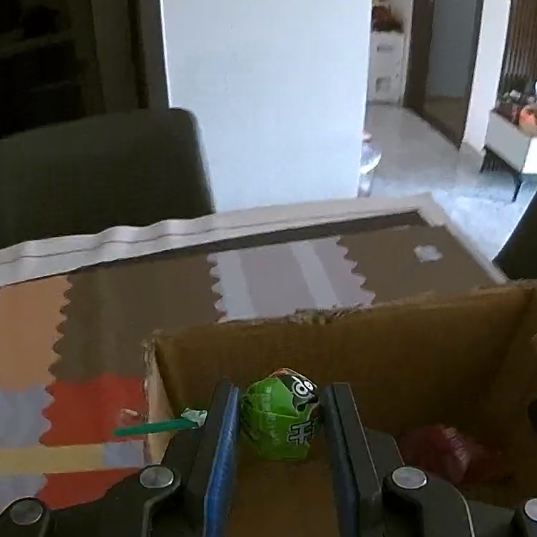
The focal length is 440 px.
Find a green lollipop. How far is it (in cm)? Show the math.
Location: (280, 424)
Edge pixels: (279, 369), (279, 461)
Size in pixels = 461 - 369 = 92 px
Actual size ~ 2.5 cm
Distance from the camera = focal length * actual size / size in pixels = 440 * 2.5 / 92 = 12.0 cm
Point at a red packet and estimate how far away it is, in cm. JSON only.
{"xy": [443, 453], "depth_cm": 26.5}
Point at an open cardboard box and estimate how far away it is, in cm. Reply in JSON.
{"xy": [358, 327], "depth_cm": 22.3}
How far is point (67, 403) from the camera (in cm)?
34.3
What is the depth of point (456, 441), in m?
0.265
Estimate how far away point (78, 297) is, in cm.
44.9
